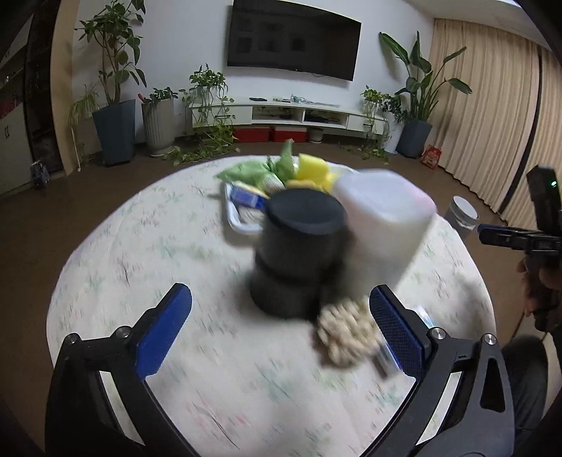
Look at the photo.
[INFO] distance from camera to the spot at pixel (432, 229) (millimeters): 363
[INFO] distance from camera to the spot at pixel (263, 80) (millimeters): 1749
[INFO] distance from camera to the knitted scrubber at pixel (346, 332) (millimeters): 169
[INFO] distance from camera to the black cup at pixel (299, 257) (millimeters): 165
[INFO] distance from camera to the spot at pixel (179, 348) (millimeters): 166
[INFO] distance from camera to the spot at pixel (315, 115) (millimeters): 2031
